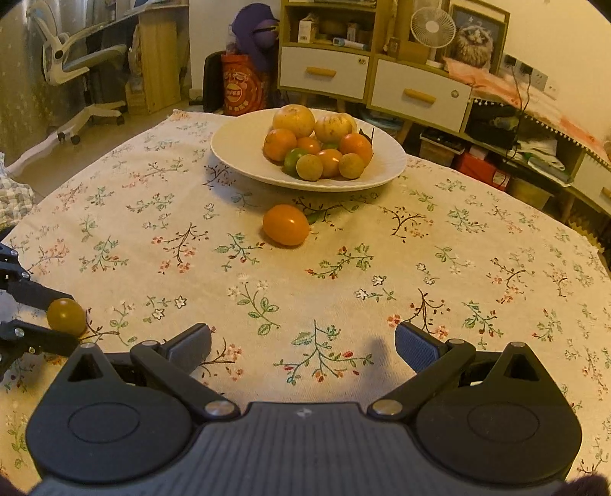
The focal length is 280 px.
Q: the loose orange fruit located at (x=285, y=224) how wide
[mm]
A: Somewhere near 40 mm.
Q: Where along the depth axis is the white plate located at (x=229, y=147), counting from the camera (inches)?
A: 11.2 in or so.
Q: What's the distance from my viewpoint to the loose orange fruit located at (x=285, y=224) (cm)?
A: About 22.0 cm.
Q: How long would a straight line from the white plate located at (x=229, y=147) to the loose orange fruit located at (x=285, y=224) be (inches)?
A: Around 5.2 in.
